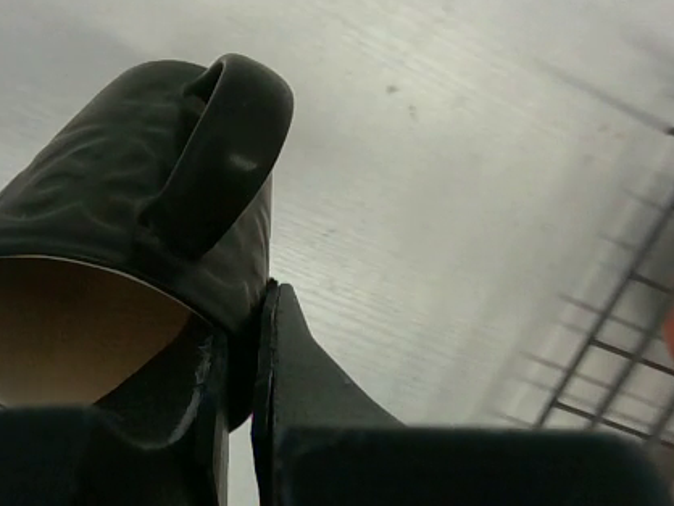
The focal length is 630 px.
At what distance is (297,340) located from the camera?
0.354 ft

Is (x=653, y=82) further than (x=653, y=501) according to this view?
Yes

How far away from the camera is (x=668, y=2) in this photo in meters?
0.243

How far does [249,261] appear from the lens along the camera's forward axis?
0.123m

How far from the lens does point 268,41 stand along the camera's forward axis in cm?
22.2

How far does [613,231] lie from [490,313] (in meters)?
0.061

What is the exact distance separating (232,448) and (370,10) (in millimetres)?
187

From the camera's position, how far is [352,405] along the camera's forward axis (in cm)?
8.2

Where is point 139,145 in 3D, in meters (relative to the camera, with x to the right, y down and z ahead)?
(-0.038, -0.021, 0.118)

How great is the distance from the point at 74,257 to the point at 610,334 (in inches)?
9.84

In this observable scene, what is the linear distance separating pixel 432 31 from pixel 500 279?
0.105 meters

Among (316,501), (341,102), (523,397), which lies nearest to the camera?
(316,501)

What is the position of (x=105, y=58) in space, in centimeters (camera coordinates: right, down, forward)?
(-8.2, -6.9, 21.4)

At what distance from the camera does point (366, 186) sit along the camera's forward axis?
0.246 meters

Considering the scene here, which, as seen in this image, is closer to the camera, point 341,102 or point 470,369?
point 341,102

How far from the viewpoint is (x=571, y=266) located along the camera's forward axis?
27.2 cm

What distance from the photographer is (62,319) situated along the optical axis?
13.8cm

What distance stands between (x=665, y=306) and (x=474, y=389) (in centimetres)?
8.3

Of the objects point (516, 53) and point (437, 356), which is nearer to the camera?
point (516, 53)

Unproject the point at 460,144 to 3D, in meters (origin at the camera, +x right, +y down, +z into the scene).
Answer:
(0.047, -0.042, 0.247)

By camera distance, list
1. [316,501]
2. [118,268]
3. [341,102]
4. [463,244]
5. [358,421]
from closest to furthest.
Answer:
[316,501] < [358,421] < [118,268] < [341,102] < [463,244]

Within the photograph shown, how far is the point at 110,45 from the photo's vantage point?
0.213m

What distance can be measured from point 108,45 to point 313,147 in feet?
0.270
